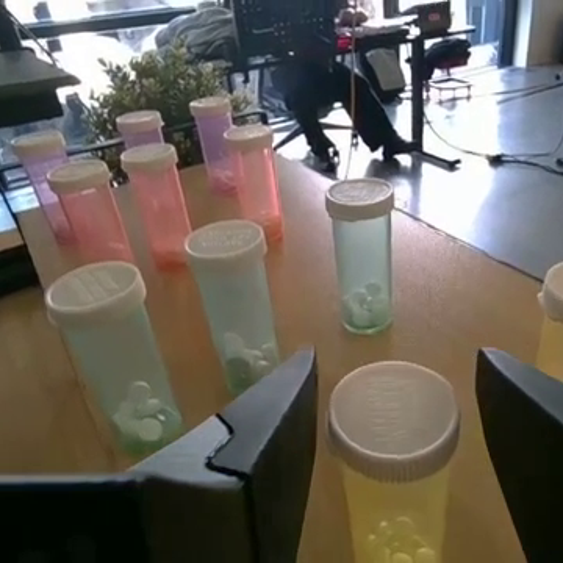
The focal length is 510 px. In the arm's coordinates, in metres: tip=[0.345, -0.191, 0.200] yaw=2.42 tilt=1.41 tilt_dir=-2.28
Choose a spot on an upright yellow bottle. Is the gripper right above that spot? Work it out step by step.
Upright yellow bottle: pixel (391, 468)
Spot straight below the gripper: (406, 526)
Gap right in the image ≈ -0.005 m
Gap up in the image ≈ -0.029 m (measured in the arm's xy plane; from this camera angle, the point appears above the landing spot)
Image right, in the arm's axes = (cos(yaw), sin(yaw)) = (cos(2.42), sin(2.42)) = (-0.751, 0.661)
Image up, in the arm's axes = (-sin(yaw), cos(yaw)) = (-0.661, -0.751)
Move = gap right × image right + gap up × image up = -0.005 × (-0.751, 0.661) + (-0.029) × (-0.661, -0.751) = (0.023, 0.018) m
Goal = tip + move = (0.345, -0.191) + (0.023, 0.018) = (0.368, -0.173) m
Distance to move = √(0.023² + 0.018²) = 0.029 m
Lined up (within 0.02 m)? 0.029 ≥ 0.02, so no
